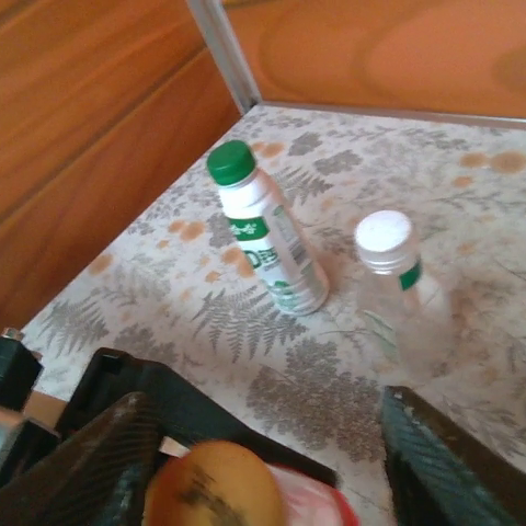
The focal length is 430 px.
Is the white bottle at pixel x=269, y=235's width bigger than 3cm?
(A) Yes
(B) No
Answer:
(A)
Before I do anything, I need to know how wide the green cap at pixel x=231, y=163 is. Measure in centimeters. Round it.
Answer:
4cm
Looking at this photo, what's the depth of the white cap at pixel x=385, y=236?
(A) 28cm
(B) 18cm
(C) 43cm
Answer:
(A)
For this image, determine the depth of the green cap at pixel x=231, y=163.
(A) 21cm
(B) 12cm
(C) 34cm
(D) 7cm
Answer:
(C)
